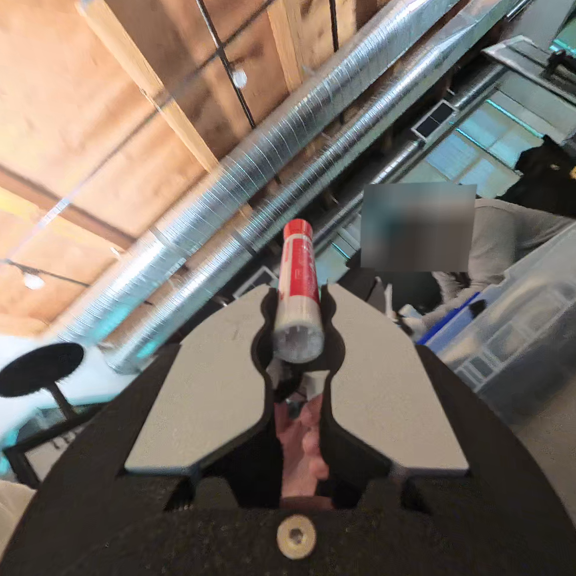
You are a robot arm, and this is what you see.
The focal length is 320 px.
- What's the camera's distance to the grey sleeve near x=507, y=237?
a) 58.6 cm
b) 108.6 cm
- b) 108.6 cm
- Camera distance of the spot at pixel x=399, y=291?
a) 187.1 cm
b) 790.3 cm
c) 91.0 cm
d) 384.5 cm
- d) 384.5 cm
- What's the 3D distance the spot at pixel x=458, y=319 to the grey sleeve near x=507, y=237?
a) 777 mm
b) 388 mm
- a) 777 mm
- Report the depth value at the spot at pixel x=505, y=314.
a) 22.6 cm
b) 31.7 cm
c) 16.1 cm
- b) 31.7 cm
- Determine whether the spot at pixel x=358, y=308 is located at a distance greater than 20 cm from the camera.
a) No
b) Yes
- a) No
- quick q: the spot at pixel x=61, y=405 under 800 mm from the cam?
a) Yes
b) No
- b) No
